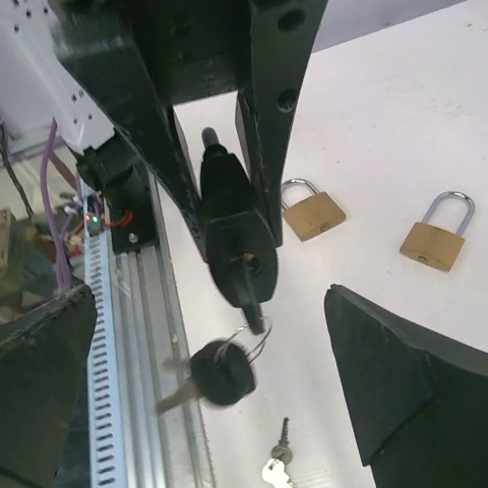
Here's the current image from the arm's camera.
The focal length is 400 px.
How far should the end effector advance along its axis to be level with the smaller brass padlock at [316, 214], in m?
approx. 0.282 metres
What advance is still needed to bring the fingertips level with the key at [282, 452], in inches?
approx. 0.3 inches
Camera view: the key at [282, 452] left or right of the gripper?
right
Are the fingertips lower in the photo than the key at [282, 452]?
no
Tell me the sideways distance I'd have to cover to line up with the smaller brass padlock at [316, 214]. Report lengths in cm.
right by 13.4 centimetres
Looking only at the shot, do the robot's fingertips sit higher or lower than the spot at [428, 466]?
higher
